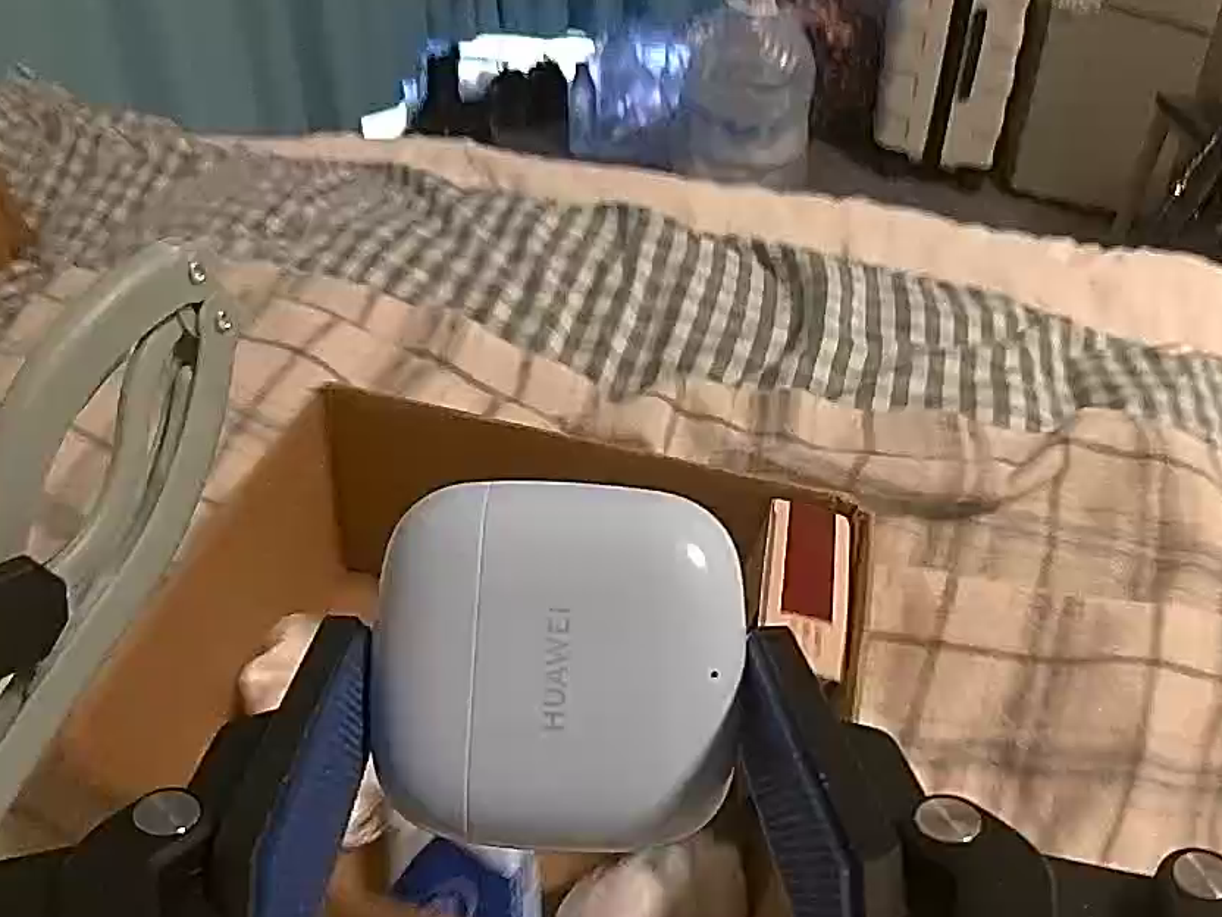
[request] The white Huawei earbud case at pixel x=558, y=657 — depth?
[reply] 0.107 m
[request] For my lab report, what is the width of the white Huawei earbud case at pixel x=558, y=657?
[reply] 0.047 m
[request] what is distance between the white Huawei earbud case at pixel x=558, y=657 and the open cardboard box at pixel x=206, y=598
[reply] 0.223 m
